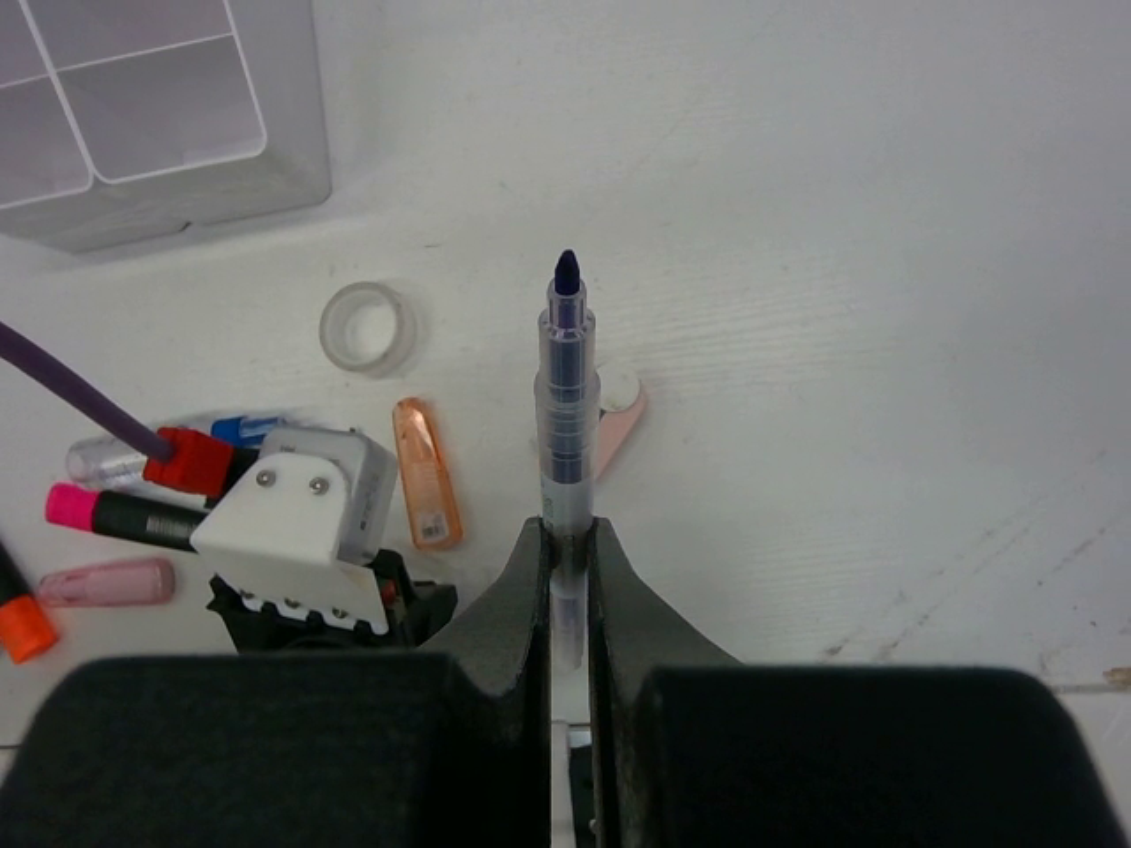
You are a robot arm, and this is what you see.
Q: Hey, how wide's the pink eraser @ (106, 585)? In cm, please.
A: Probably around 2.5 centimeters.
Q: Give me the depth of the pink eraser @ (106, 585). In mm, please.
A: It's roughly 405 millimeters from the lens.
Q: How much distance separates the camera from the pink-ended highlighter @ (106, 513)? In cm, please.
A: It's roughly 40.4 centimeters from the lens.
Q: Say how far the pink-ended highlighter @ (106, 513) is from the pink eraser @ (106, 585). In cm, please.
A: Around 4.3 centimeters, point to point.
